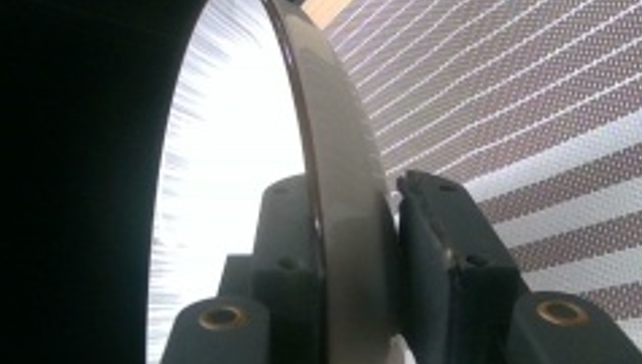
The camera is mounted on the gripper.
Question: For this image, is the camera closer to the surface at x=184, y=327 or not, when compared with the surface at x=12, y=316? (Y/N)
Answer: Y

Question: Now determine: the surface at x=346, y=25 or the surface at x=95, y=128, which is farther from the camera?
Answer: surface at x=95, y=128

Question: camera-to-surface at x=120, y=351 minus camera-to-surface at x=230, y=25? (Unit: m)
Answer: 1.14

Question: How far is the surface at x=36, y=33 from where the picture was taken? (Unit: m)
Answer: 1.29

